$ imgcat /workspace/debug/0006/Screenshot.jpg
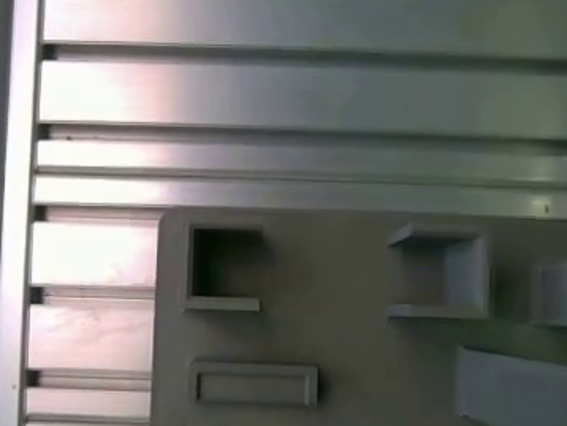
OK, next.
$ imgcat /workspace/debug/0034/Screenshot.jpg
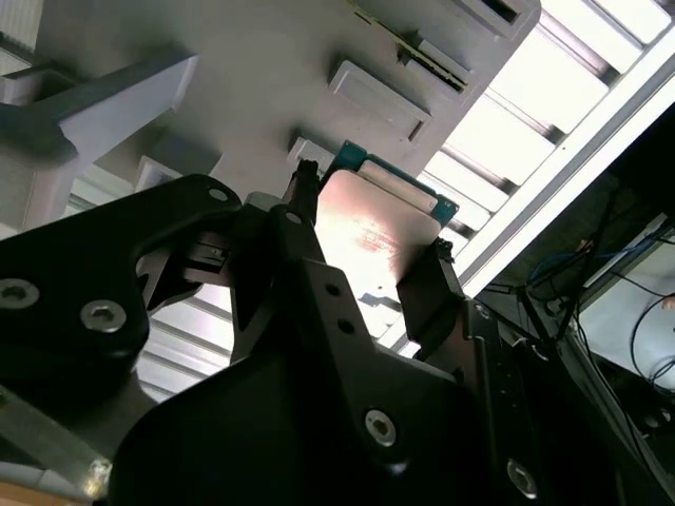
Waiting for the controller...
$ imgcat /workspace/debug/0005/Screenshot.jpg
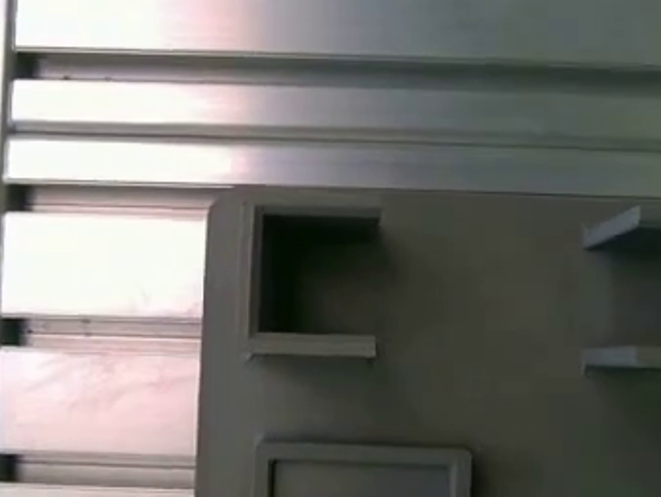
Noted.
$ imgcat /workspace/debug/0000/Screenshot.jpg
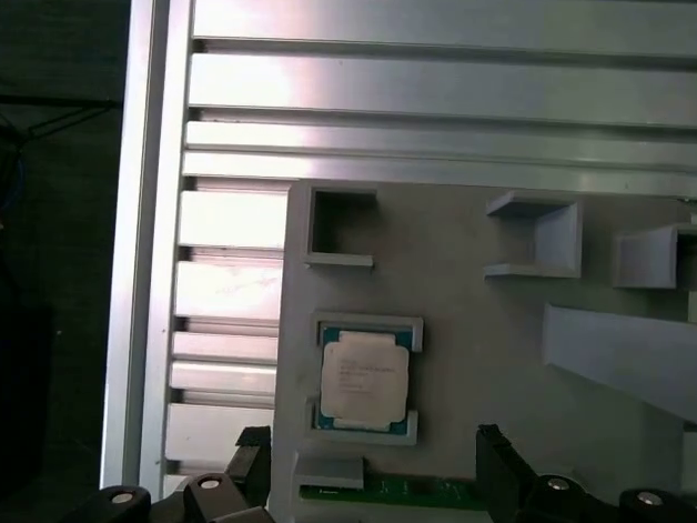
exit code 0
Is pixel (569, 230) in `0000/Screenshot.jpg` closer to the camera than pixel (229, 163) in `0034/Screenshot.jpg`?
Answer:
Yes.
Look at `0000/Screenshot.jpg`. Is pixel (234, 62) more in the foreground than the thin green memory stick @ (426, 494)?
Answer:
No.
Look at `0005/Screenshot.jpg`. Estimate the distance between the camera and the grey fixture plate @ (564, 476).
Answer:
Around 21.4 cm.
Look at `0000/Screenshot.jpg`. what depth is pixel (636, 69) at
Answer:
Around 24.9 cm.
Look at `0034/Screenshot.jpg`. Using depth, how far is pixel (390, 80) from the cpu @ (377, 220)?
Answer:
Around 11.7 cm.
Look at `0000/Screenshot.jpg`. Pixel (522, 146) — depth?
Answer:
Around 24.7 cm.
